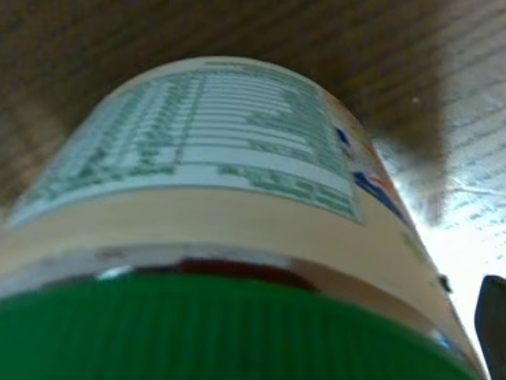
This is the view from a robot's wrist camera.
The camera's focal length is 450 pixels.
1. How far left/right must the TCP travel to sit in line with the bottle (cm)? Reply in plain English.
0.4 cm to the left to line up with the bottle.
